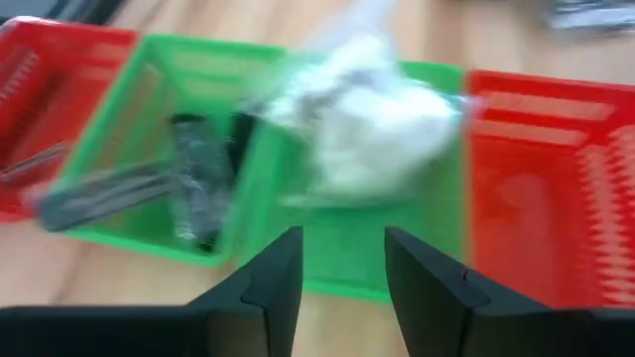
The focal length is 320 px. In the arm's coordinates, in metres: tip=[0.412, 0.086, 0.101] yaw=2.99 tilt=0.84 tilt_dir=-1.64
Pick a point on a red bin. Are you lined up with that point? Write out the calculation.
Red bin: pixel (64, 59)
Where the gripper would land if it went straight down: (352, 291)
Error right in the picture ≈ -0.235 m
Error up in the picture ≈ 0.187 m
Picture right, in the arm's axes = (cos(yaw), sin(yaw)) = (cos(2.99), sin(2.99)) = (-0.989, 0.151)
Picture up, in the arm's axes = (-sin(yaw), cos(yaw)) = (-0.151, -0.989)
Move = error right · picture right + error up · picture up = -0.235 · (-0.989, 0.151) + 0.187 · (-0.151, -0.989) = (0.204, -0.220) m
Target = tip + move = (0.412, 0.086) + (0.204, -0.220) = (0.616, -0.134) m
Length of the move = √(0.204² + (-0.220)²) = 0.300 m
Lined up (within 0.02 m)? 0.300 ≥ 0.02, so no
